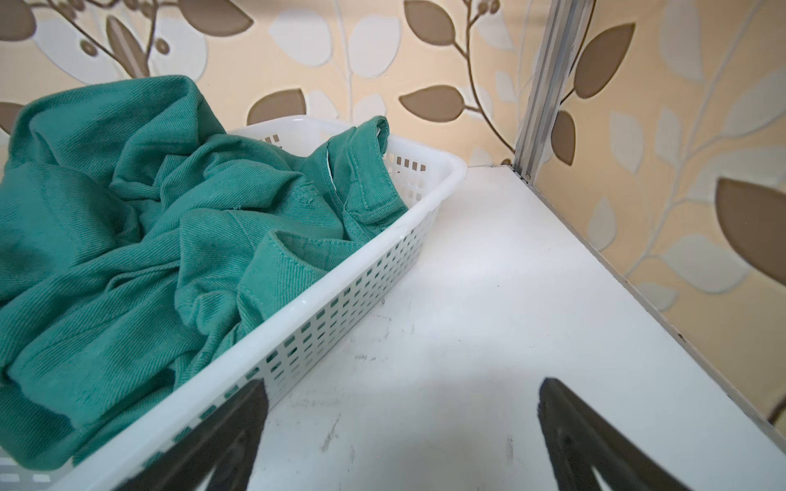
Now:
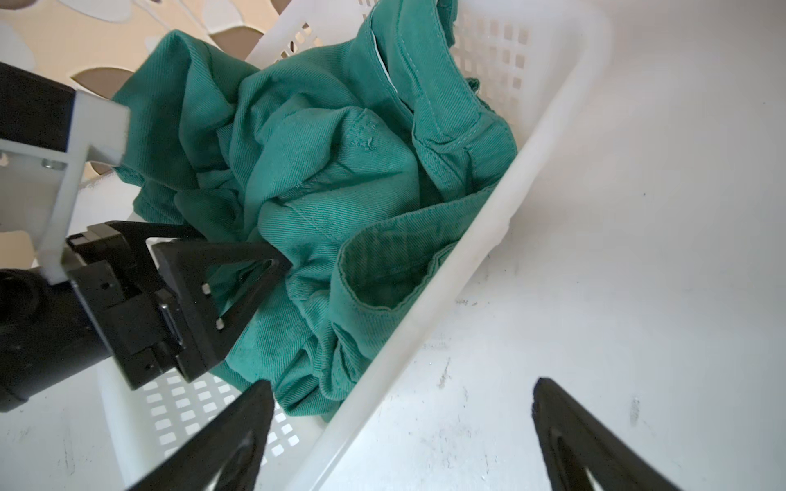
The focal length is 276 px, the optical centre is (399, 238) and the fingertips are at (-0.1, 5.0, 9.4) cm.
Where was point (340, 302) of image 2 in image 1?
[266, 254]
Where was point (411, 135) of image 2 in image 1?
[341, 210]
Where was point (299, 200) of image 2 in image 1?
[235, 212]
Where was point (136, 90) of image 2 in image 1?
[110, 90]
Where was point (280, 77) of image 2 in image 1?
[248, 145]
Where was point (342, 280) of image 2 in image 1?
[274, 237]
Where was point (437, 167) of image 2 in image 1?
[358, 233]
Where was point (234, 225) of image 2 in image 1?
[120, 235]
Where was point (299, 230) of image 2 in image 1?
[227, 230]
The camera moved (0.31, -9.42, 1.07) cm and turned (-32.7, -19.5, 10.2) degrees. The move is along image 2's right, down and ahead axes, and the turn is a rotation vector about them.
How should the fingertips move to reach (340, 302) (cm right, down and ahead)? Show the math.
Match in image 1: (266, 254)
Lens distortion: small
Without the rotation = (266, 254) rotated by (32.7, 19.5, -10.2) degrees = (352, 106)
Parallax in y = 106 - 302 = -196 px
Pixels from centre = 106 - 238 = -132 px
Depth = (focal length · move down - pixels from centre · move ahead) / parallax = (276 · (-9.42) - (-132) · 1.07) / (-196) = (-2599.92 - (-141.24)) / (-196) = -2458.68 / (-196) = 12.5 cm
Right of the camera = (x - centre x) · depth / focal length = (340 - 399) · 12.5 / 276 = -2.7 cm
Down from the camera = (y - centre y) · depth / focal length = (302 - 238) · 12.5 / 276 = 2.9 cm
Offset = (right, down, depth) - fingertips = (-2.7, 2.9, 12.5) - (-0.1, 5.0, 9.4) = (-2.6, -2.1, 3.1) cm
Between the fingers? no
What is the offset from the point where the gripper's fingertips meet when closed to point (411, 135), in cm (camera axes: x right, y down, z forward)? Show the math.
Match in image 1: (341, 210)
Lens distortion: small
Without the rotation = (341, 210) rotated by (32.7, 19.5, -10.2) degrees = (414, 26)
Parallax in y = 26 - 135 = -109 px
Pixels from centre = 26 - 238 = -212 px
Depth = (focal length · move down - pixels from centre · move ahead) / parallax = (276 · (-9.42) - (-212) · 1.07) / (-109) = (-2599.92 - (-226.84)) / (-109) = -2373.08 / (-109) = 21.8 cm
Right of the camera ≈ 0.9 cm
Down from the camera ≈ -7.6 cm
Offset = (right, down, depth) - fingertips = (0.9, -7.6, 21.8) - (-0.1, 5.0, 9.4) = (1.0, -12.6, 12.4) cm
Between the fingers? no
